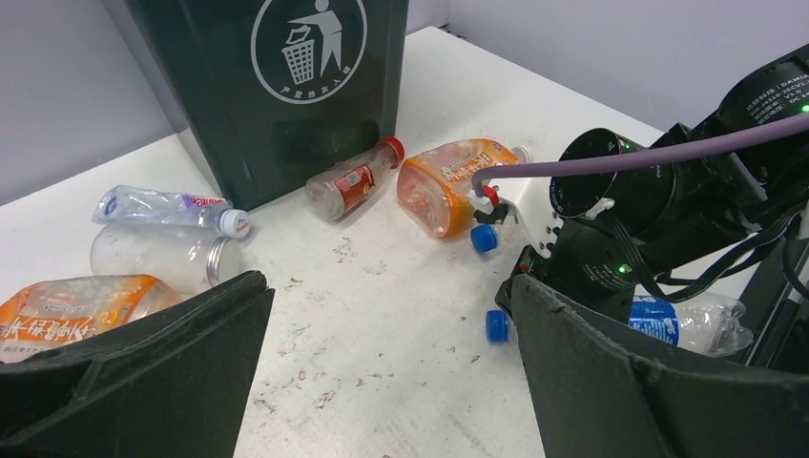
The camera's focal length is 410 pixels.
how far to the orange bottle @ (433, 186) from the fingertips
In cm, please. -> 32.9
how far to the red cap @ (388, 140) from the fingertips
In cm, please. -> 43.3
